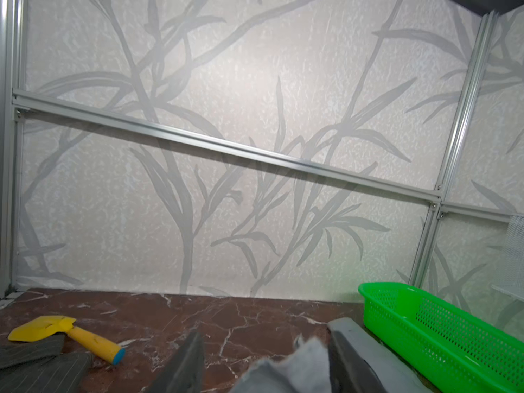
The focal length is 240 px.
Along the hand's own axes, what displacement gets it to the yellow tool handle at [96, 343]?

Move 28.4 cm left, 27.8 cm down and 20.4 cm forward.

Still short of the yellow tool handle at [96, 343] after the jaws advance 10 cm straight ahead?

Yes.

